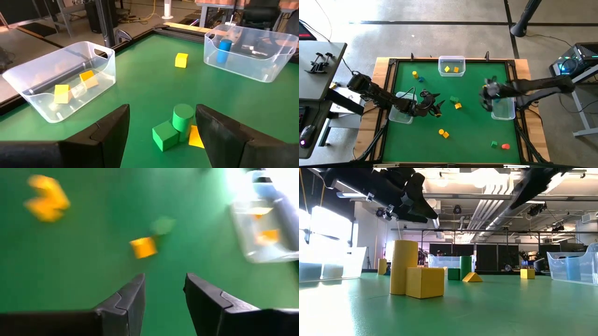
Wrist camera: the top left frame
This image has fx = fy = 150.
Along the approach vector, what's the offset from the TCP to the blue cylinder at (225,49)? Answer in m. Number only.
0.320
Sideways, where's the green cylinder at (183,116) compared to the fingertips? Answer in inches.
right 1.5
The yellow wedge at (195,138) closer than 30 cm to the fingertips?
Yes.
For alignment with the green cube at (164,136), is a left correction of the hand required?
No.
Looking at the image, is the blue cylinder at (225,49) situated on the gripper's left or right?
right
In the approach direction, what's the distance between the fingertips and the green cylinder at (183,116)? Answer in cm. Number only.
9.4
